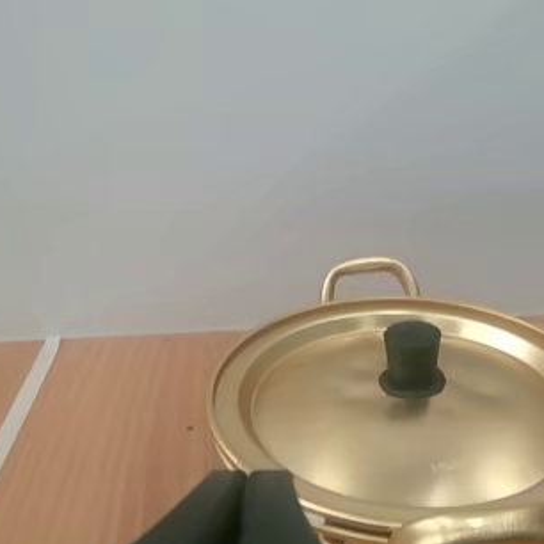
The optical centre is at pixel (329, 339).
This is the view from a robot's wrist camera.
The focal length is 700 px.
Please state where the black knob is relative to the camera as three numbers (x, y, z) in cm, using axes x forward, y left, z up.

[27.7, -3.3, -0.8]

